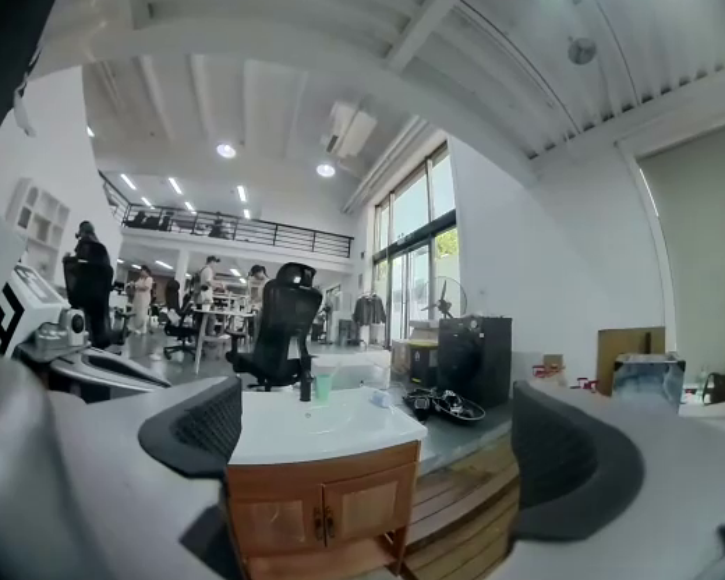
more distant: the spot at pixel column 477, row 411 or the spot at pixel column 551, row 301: The spot at pixel column 551, row 301.
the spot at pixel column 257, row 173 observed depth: 6.15 m.
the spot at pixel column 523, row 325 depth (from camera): 2.10 m.
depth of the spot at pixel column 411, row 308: 4.80 m.
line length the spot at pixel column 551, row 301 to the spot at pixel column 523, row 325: 0.43 m.
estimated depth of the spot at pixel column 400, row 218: 5.66 m.
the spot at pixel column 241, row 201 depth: 6.32 m.
